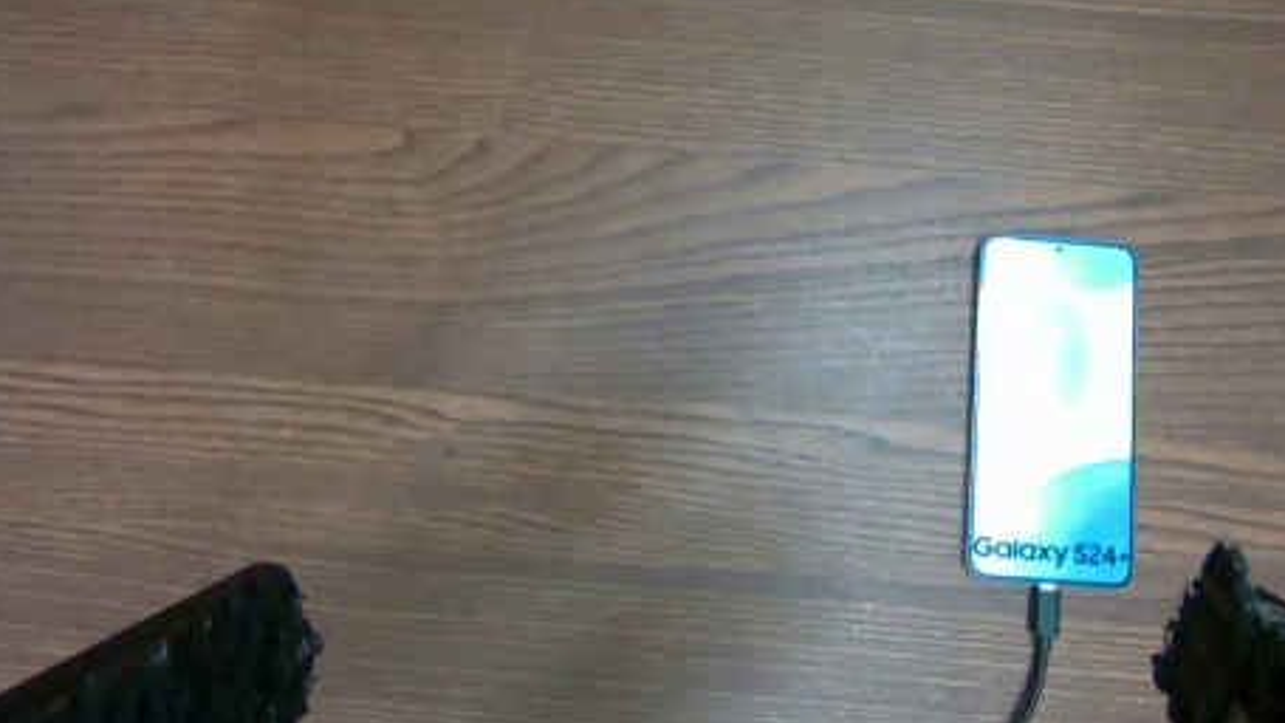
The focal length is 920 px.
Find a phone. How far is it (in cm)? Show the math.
Location: (1052, 439)
Opposite edges: (1049, 579), (1059, 237)
Span in pixels = √((1059 - 1049)² + (579 - 237)²) = 342 px
True span ≈ 15.7 cm
Distance = focal length · true span / span in pixels = 920 · 15.7 / 342 = 42.2 cm
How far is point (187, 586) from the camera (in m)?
0.40
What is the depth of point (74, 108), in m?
0.43
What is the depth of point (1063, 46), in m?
0.46
